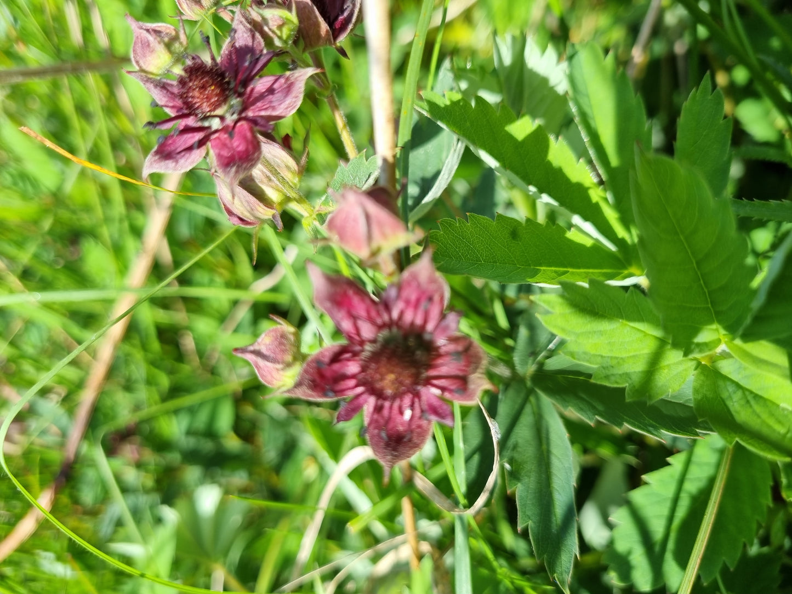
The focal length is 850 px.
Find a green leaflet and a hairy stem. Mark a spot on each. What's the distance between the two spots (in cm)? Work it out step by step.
Green leaflet: pixel (519, 252), depth: about 18.9 cm
Hairy stem: pixel (336, 109), depth: about 20.3 cm
Difference in the image plane: about 5.4 cm
Depth difference = 20.3 - 18.9 = 1.4 cm
Distance = sqrt(difference in the image plane^2 + depth difference^2) = sqrt(5.4^2 + 1.4^2) = 5.6 cm
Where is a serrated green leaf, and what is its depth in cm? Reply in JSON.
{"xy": [528, 158], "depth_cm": 20.0}
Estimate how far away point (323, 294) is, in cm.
16.7
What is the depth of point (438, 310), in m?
0.168
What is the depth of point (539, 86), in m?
0.236
